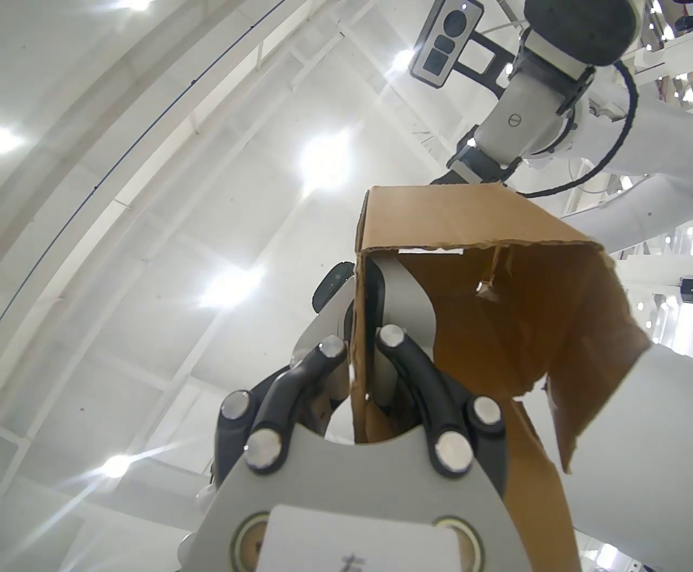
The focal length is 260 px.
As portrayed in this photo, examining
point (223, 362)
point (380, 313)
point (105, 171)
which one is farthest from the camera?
point (223, 362)

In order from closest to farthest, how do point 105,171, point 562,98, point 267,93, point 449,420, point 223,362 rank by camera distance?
point 449,420 → point 562,98 → point 105,171 → point 267,93 → point 223,362

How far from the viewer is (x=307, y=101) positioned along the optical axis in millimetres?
3428

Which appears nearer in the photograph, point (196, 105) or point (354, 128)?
point (196, 105)

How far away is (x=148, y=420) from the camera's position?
3.748 m

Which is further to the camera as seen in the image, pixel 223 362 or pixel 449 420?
pixel 223 362

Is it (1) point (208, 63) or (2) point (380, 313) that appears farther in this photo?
(1) point (208, 63)

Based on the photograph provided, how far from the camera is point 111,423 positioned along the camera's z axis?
354.5 centimetres

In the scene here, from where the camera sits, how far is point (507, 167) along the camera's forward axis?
206 mm

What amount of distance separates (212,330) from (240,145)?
103.35 inches

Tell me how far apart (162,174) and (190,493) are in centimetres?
571.1

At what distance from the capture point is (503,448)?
0.198 feet

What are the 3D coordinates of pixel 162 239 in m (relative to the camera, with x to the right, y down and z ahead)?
(-2.526, -0.448, 3.326)

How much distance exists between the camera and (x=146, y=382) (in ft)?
11.928

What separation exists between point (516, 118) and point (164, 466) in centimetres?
649.4

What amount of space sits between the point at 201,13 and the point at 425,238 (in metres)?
4.347

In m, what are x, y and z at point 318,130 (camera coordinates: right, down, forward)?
(-0.467, -1.945, 3.513)

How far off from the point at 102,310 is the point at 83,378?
1.134 meters

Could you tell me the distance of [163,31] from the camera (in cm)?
257.6

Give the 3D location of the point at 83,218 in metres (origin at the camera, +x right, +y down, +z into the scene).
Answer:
(-2.929, -0.585, 2.579)

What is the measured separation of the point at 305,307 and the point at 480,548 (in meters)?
3.967

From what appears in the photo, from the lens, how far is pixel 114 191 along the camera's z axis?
106.25 inches

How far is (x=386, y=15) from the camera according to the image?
3.437 meters
